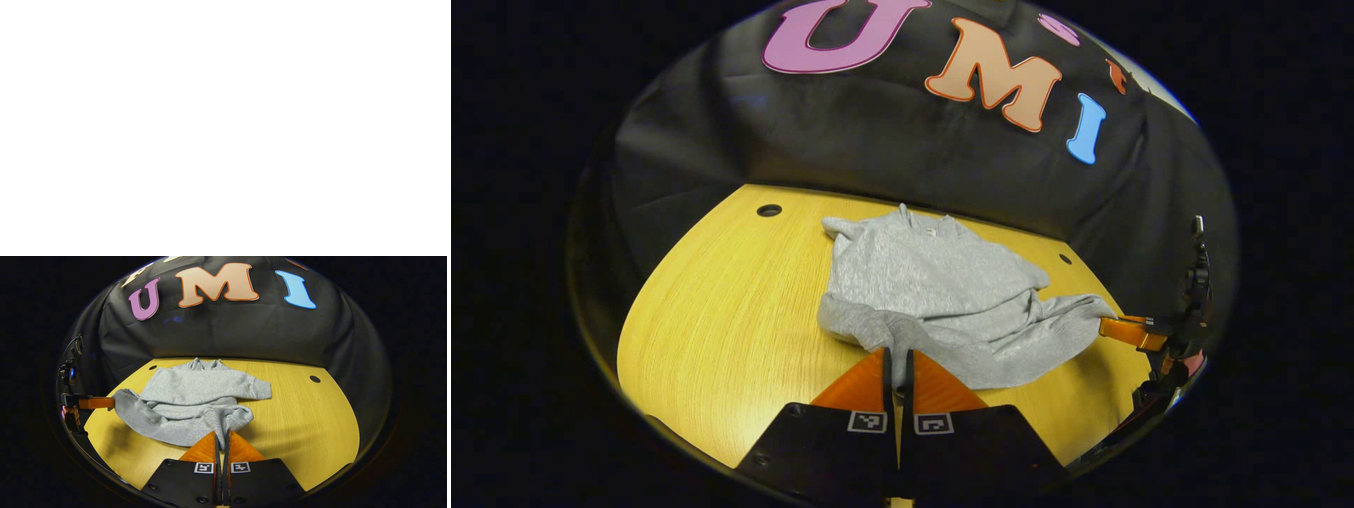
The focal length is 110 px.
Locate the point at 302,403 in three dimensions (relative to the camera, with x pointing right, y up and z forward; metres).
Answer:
(0.238, -0.063, 0.277)

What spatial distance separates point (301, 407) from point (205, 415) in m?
0.276

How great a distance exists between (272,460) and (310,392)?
36.3 cm

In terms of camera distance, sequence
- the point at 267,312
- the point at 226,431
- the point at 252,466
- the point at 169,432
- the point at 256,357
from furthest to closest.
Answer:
the point at 256,357 → the point at 267,312 → the point at 169,432 → the point at 226,431 → the point at 252,466

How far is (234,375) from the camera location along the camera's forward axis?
36.8 cm

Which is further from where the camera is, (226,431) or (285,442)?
(285,442)

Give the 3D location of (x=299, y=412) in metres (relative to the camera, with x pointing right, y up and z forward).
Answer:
(0.210, -0.087, 0.253)

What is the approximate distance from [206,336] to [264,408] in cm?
43.4

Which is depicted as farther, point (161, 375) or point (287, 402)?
point (161, 375)

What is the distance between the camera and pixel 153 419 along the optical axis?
0.672ft

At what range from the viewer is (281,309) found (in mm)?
333

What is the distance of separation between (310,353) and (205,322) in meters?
0.540

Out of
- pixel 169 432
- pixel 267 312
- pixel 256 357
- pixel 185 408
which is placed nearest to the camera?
pixel 169 432

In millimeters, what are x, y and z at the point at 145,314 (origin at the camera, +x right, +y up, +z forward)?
(-429, 436, 378)

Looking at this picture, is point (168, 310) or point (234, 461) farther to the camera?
point (168, 310)

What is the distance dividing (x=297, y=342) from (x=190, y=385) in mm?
506

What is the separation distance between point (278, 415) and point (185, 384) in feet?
1.004

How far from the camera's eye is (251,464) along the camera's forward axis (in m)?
0.063

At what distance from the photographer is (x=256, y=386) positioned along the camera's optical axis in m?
0.338

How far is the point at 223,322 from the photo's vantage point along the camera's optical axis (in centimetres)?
42.3

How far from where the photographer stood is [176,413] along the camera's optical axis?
268 mm

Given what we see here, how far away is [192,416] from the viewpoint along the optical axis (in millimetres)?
259

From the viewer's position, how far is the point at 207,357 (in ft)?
1.854
